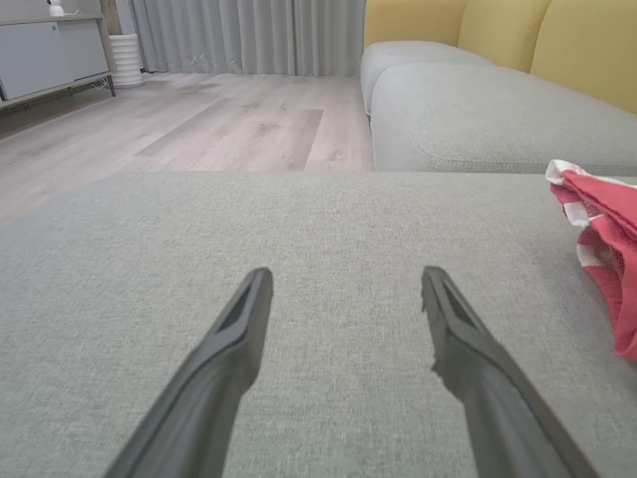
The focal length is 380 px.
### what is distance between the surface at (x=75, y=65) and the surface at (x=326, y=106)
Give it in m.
Around 1.487 meters

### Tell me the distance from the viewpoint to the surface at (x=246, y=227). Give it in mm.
Around 306 millimeters

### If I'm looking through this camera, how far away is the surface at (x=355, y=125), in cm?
Around 200.8 centimeters

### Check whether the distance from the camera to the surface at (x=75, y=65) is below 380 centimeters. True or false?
True

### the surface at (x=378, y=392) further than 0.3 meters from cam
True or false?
False

